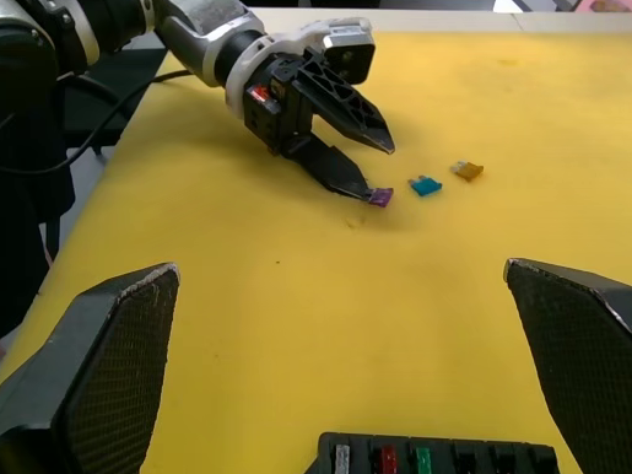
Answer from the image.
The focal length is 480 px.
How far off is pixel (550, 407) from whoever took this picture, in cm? 8.9 cm.
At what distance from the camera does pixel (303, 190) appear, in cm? 32.7 cm.
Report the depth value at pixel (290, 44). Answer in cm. 33.0 cm.
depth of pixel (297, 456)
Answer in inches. 8.0 in.
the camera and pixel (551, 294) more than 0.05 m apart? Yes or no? Yes.
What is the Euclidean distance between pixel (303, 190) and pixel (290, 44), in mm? 101 mm.
